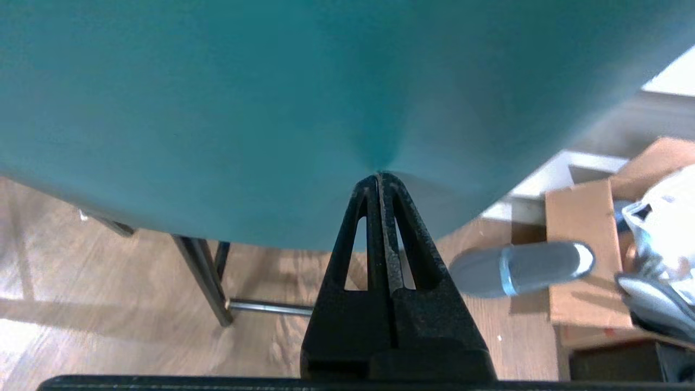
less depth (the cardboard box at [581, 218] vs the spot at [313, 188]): the spot at [313, 188]
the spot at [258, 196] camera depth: 17.8 centimetres
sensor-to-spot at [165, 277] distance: 84.8 centimetres
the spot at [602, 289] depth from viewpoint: 63.4 centimetres
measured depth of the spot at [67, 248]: 88.1 centimetres
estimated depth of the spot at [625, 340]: 63.0 centimetres
